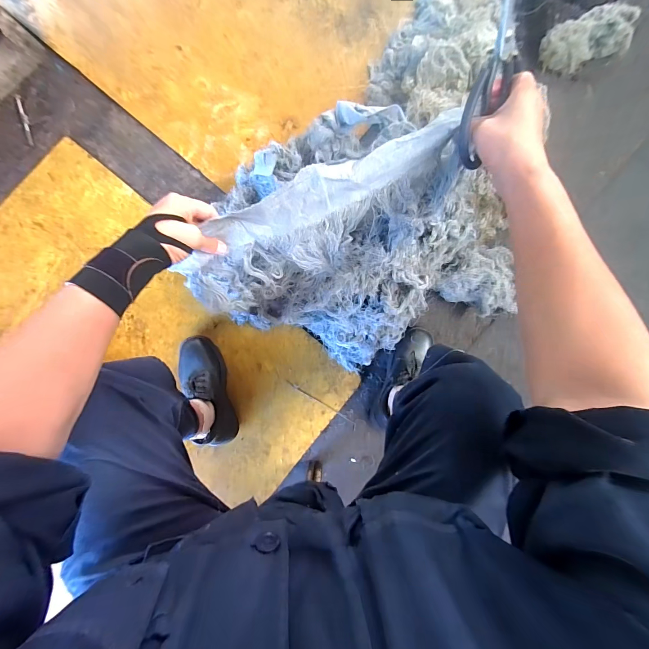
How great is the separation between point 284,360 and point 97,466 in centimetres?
48.5

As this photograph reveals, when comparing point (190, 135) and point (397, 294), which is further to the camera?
point (190, 135)

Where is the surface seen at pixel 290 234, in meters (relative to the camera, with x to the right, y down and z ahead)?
(-0.046, -0.121, 0.429)

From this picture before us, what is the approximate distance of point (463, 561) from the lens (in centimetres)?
21.5

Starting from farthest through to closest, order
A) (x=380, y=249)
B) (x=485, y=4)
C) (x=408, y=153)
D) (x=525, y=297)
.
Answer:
1. (x=485, y=4)
2. (x=380, y=249)
3. (x=408, y=153)
4. (x=525, y=297)

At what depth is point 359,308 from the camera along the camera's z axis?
0.694 metres

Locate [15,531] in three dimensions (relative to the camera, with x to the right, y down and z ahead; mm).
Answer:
(-200, 134, 216)

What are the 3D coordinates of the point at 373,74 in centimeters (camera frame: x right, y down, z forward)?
(13.2, -66.7, 83.5)

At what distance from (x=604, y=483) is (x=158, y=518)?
1.446 ft

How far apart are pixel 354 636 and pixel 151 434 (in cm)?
32.9

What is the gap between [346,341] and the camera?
2.449 feet

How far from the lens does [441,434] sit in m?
0.338

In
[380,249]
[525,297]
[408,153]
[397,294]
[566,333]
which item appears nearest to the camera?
[566,333]

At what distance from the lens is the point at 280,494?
0.459 m

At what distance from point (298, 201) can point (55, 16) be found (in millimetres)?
1036

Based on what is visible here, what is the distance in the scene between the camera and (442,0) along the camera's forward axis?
0.792 metres

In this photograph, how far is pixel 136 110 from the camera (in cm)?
82.6

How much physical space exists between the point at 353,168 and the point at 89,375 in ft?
1.136

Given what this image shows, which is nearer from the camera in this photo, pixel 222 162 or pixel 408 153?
pixel 408 153

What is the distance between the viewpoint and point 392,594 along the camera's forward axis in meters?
0.195

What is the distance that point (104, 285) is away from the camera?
31.2 centimetres

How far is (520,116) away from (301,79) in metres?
0.751

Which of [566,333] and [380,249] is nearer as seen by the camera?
[566,333]
